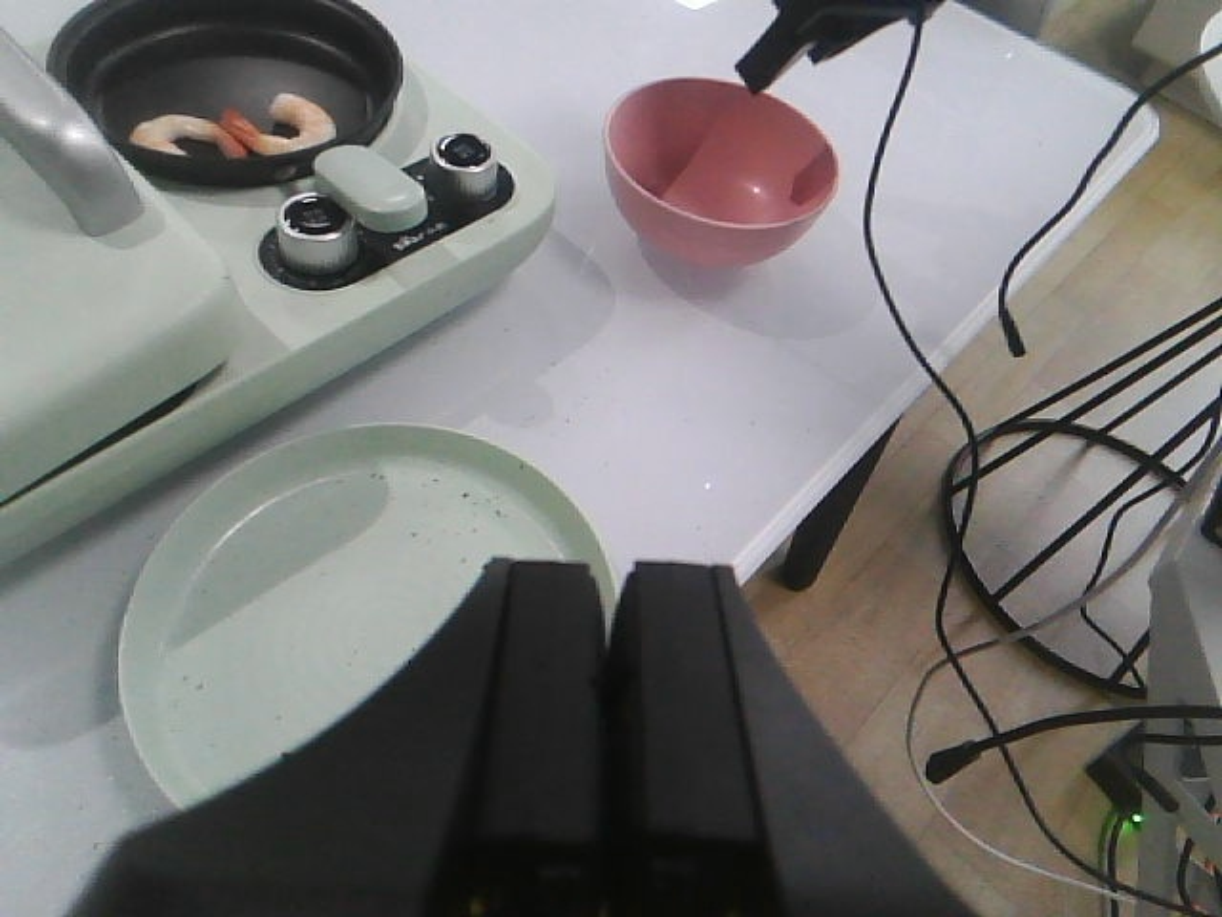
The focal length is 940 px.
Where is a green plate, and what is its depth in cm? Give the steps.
Position in the image: (325, 558)
Edges: (119, 679), (548, 479)
Apparent size = √((548 - 119)² + (679 - 479)²) = 473 px
Physical size ≈ 18.1 cm
Distance = focal length · physical size / apparent size = 940 · 18.1 / 473 = 36.0 cm
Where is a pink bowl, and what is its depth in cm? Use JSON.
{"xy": [722, 172], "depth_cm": 59.0}
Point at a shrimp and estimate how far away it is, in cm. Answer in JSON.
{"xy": [155, 134], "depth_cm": 45.4}
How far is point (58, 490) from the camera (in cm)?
33.8
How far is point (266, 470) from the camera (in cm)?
40.2
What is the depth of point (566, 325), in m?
0.508
